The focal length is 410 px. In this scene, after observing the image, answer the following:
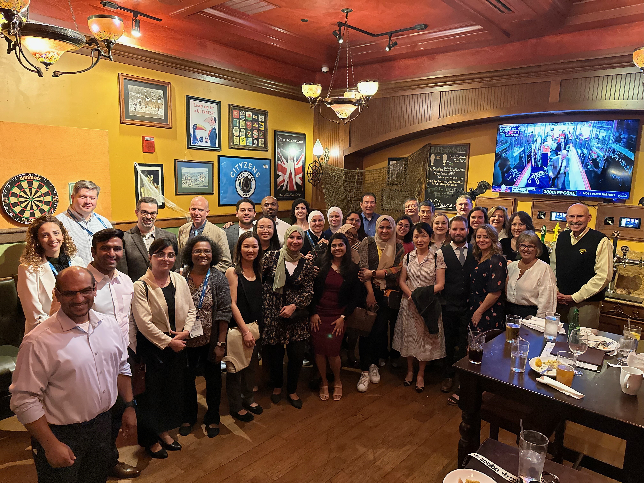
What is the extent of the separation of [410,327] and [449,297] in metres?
0.45

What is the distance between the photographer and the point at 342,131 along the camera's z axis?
7328 mm

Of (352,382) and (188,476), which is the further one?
(352,382)

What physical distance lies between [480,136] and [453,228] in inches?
120

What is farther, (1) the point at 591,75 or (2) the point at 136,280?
(1) the point at 591,75

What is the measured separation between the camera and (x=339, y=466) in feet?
9.30

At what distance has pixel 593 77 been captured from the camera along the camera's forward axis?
4.94 metres

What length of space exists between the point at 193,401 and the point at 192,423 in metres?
0.19

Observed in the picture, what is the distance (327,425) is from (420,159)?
469cm

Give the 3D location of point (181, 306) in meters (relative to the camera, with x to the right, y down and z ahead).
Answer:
(-0.94, 0.44, 2.77)

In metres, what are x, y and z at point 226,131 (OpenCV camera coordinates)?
(-1.44, -1.65, 6.20)

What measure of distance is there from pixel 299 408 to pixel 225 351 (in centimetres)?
92

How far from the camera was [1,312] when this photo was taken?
3461 millimetres

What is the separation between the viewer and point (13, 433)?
10.2ft

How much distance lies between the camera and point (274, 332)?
3430mm

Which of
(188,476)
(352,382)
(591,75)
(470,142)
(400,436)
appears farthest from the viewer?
(470,142)

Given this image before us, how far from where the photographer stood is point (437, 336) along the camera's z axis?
3.79m

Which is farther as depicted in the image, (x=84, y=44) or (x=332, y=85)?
(x=332, y=85)

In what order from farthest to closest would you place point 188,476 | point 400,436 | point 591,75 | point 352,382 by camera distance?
1. point 591,75
2. point 352,382
3. point 400,436
4. point 188,476

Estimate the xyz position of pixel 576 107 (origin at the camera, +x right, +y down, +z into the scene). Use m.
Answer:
(3.11, -1.64, 5.05)

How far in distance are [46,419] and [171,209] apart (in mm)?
4139

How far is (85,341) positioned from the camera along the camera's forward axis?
184cm

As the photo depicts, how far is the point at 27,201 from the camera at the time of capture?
4207mm
